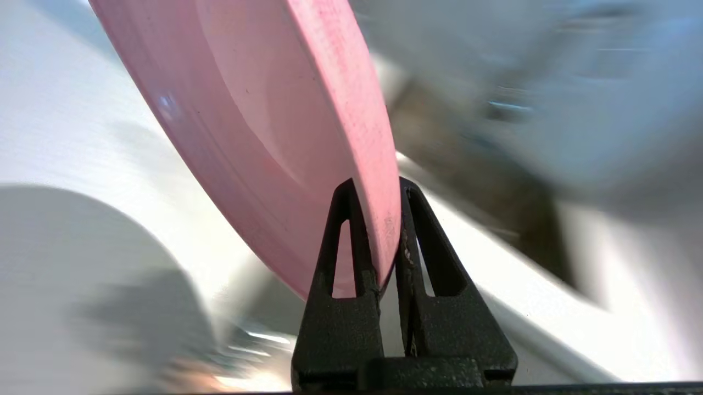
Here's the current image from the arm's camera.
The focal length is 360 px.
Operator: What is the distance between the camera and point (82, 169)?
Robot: Approx. 32.6 cm.
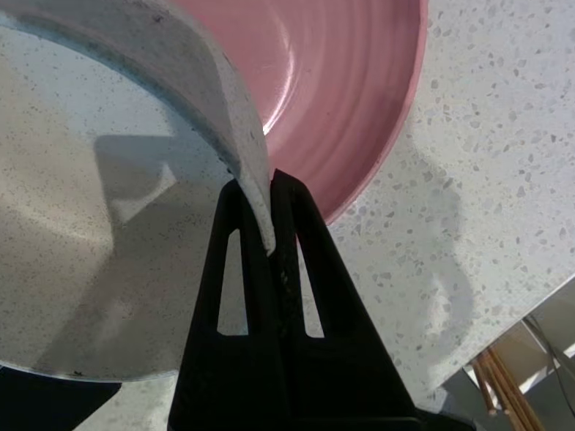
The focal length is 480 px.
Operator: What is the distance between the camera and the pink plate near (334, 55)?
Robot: Approx. 20.2 cm.
